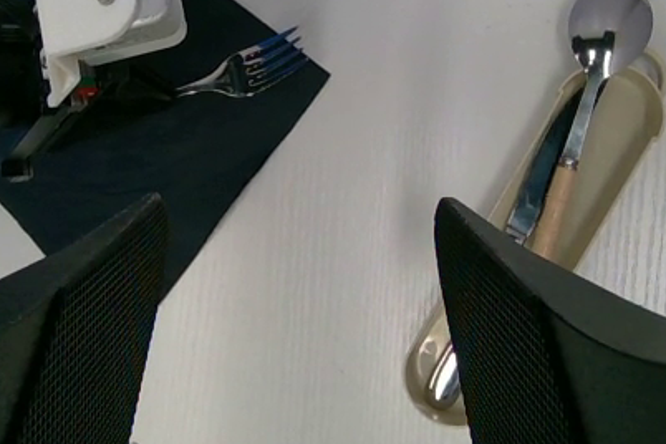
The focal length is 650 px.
Operator: How far ahead of the fingertips is the spoon at (x=610, y=24), measured along the gripper's pointing direction? No need to be exact. Write numbers in words.
Robot: sixteen centimetres
Operator: How far left or right of the fingertips is the silver knife at (x=444, y=383)? No need to be exact. Write numbers in words.
Robot: seven centimetres right
Operator: the beige holder at (x=628, y=118) less than 15 centimetres from the end effector fingertips
Robot: no
Operator: Is the spoon at (x=610, y=24) sitting left or right of the fingertips?
Robot: right
Operator: 10 centimetres forward along the gripper axis — would that still leave it short of the silver fork at (x=257, y=68)?
Robot: yes
Operator: how much left or right till im lined up with the silver fork at (x=257, y=68)
No need to be exact. Write numbers in words.
Robot: three centimetres left
